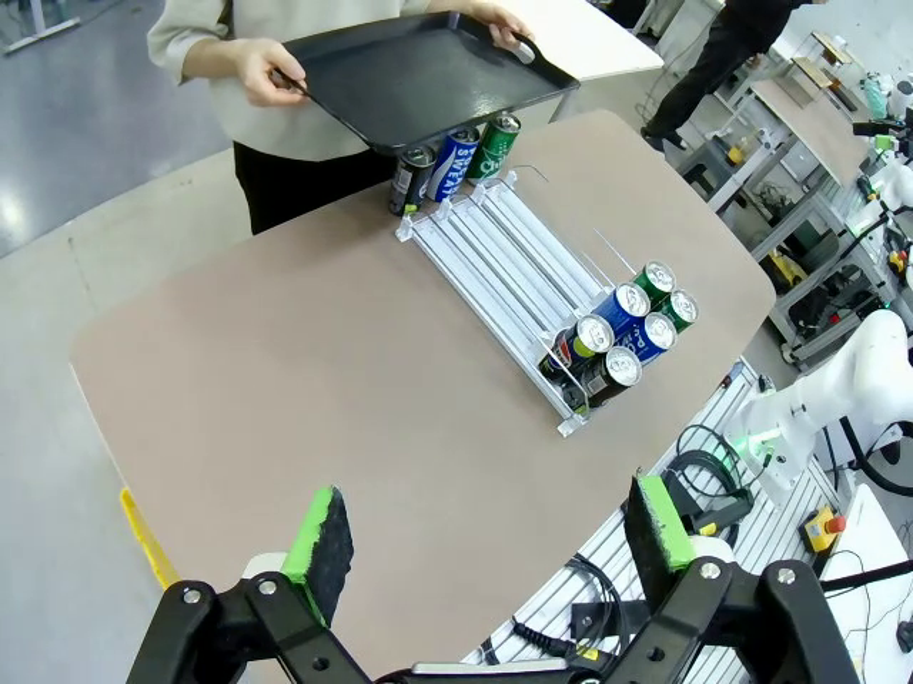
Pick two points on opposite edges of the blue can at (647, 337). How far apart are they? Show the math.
Physical size ≈ 5.1 cm
Edge pixels: (635, 323), (661, 354)
Apparent size = √((661 − 635)² + (354 − 323)²) = 40 px
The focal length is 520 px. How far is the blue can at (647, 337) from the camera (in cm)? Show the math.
Depth = focal length × physical size ÷ apparent size = 520 × 5.1 ÷ 40 = 66.3 cm
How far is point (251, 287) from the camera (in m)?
0.64
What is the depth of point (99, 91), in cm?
178.7
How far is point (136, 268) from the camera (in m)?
1.49
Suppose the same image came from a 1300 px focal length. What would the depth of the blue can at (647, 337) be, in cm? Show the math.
Depth = focal length × physical size ÷ apparent size = 1300 × 5.1 ÷ 40 = 165.7 cm
